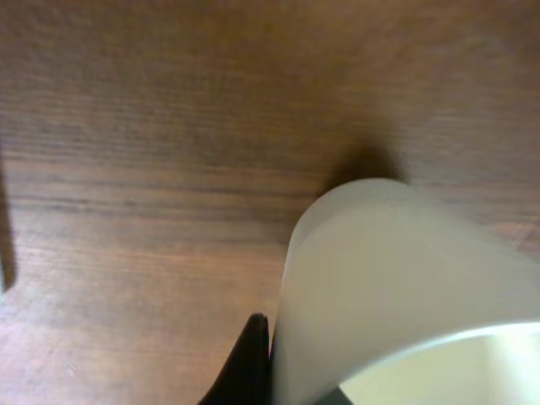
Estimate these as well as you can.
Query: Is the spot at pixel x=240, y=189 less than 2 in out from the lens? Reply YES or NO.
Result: NO
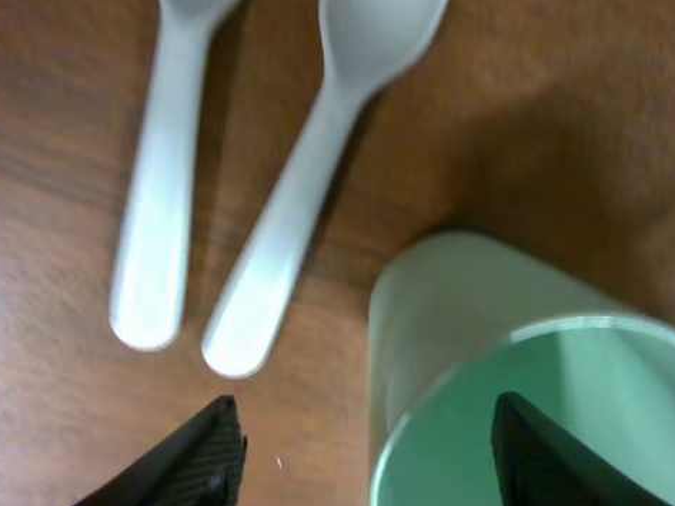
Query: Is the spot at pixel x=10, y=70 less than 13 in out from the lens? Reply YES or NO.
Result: YES
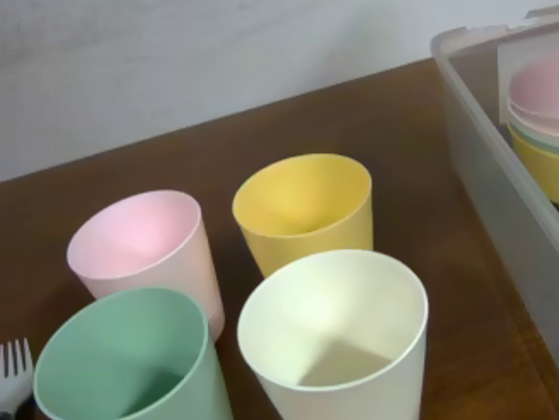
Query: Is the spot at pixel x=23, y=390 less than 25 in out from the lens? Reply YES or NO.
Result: YES
